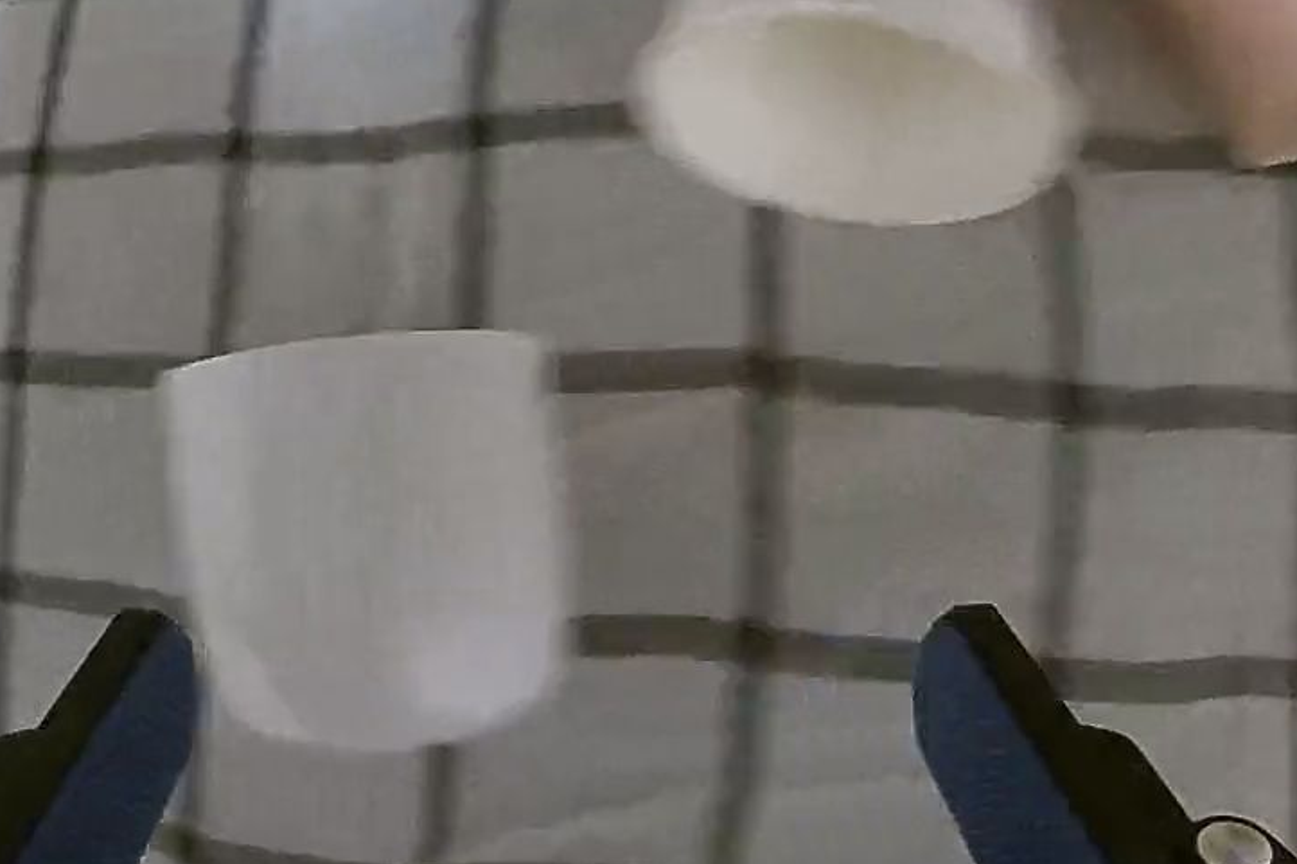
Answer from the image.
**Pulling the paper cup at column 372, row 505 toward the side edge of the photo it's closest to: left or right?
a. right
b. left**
b

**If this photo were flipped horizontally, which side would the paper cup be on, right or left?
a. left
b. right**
b

